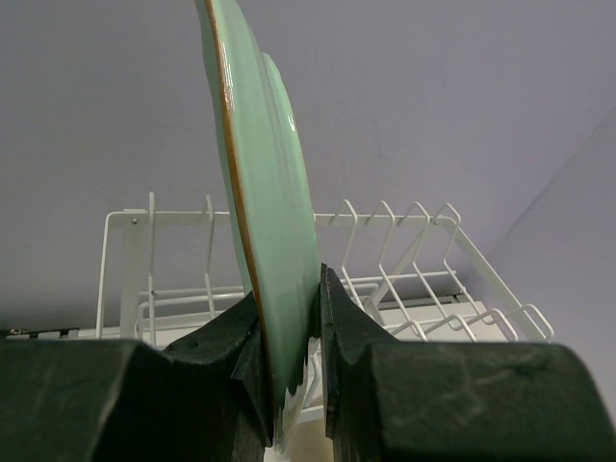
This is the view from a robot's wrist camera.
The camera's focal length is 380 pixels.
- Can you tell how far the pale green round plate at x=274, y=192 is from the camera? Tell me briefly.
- 9.7 cm.
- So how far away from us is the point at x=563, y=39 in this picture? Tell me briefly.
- Depth: 38.4 cm.
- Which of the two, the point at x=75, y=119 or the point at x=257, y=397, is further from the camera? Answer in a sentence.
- The point at x=75, y=119 lies farther out.
